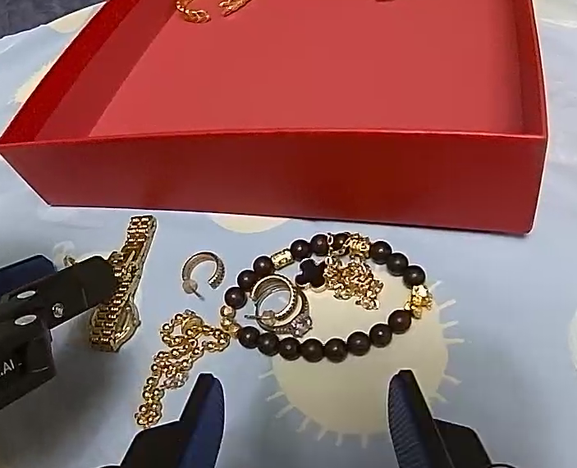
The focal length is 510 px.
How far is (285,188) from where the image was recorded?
18.9 centimetres

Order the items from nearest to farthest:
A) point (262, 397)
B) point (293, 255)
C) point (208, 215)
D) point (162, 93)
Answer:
point (262, 397) → point (293, 255) → point (208, 215) → point (162, 93)

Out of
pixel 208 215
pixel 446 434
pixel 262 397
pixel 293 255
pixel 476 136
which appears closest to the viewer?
pixel 446 434

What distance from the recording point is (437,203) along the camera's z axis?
0.170 metres

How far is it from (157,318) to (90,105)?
152 mm

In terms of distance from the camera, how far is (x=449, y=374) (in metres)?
0.155

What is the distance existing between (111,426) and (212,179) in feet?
0.340

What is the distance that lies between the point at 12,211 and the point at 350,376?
8.48 inches

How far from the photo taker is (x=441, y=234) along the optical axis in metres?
0.183

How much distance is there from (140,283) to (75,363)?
0.044 metres

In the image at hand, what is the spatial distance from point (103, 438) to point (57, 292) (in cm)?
5.8

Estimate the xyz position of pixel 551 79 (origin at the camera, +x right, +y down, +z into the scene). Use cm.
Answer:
(12.6, -7.6, 21.2)

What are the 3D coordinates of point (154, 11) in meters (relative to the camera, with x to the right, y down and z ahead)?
(-0.094, -0.156, 0.321)

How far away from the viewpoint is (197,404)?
10.4 centimetres

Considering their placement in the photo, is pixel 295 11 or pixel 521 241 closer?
pixel 521 241

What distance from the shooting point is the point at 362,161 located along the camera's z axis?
16.3 cm

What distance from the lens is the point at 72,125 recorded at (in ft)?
0.875

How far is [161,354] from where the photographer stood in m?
0.186

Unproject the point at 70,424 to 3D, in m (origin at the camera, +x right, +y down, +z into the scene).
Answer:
(-0.088, 0.075, 0.178)

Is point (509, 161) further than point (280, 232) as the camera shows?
No

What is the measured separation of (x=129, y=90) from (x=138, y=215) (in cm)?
10.8

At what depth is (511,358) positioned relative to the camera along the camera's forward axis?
151mm

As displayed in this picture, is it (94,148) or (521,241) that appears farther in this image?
(94,148)
